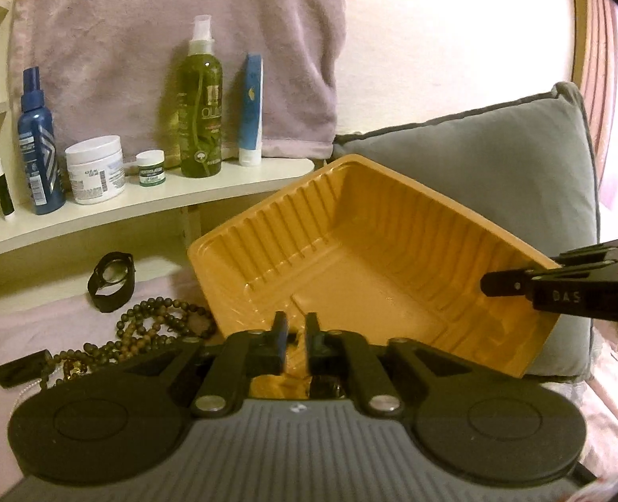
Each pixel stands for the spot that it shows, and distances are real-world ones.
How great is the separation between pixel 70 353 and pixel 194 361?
198 millimetres

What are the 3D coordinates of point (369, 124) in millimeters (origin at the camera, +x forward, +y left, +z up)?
(495, -110, 228)

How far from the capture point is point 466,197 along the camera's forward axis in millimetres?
288

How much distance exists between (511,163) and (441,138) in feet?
0.298

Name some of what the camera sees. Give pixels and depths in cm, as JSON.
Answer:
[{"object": "shelf", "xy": [147, 201], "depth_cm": 24.4}]

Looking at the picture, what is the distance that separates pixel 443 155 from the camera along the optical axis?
0.305 m

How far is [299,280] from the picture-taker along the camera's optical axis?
29.7cm

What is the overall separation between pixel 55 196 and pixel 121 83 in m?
0.135

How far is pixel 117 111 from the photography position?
239 mm

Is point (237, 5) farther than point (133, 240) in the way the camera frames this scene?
No

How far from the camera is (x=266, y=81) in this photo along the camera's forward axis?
31.6 cm

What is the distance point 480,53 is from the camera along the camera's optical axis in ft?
1.786

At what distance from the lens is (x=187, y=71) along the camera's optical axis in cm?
23.5

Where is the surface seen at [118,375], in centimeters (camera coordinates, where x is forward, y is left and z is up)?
(6.2, 5.0, -3.4)

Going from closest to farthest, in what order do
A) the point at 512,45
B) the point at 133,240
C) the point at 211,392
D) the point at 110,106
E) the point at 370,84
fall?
the point at 211,392, the point at 110,106, the point at 133,240, the point at 370,84, the point at 512,45

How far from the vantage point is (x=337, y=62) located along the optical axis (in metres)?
0.396

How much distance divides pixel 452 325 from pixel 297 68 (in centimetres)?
33.6

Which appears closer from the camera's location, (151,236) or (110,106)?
(110,106)
